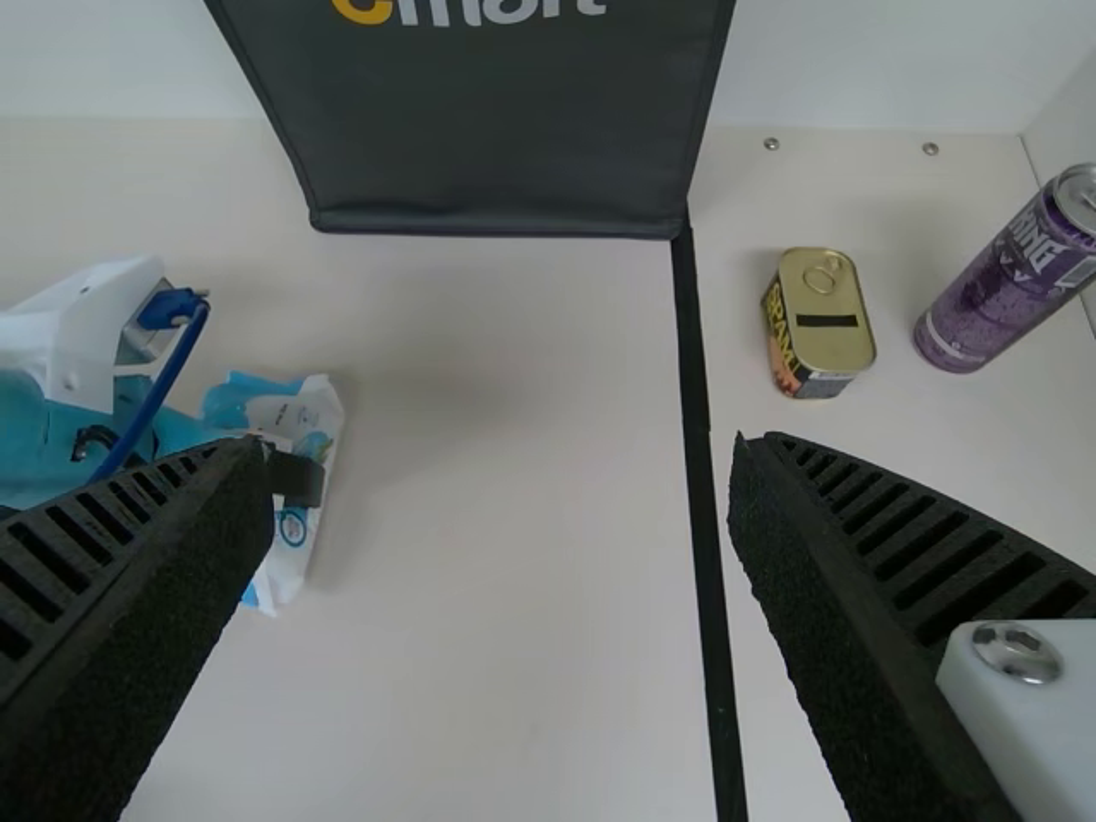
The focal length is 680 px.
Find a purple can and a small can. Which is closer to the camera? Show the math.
Purple can: pixel (1036, 264), depth ≈ 39.2 cm
Small can: pixel (816, 317), depth ≈ 46.1 cm
Compare the depths: 39.2 < 46.1
Closer: purple can
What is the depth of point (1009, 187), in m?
0.570
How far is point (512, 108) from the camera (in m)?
0.435
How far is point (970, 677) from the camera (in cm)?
6.1
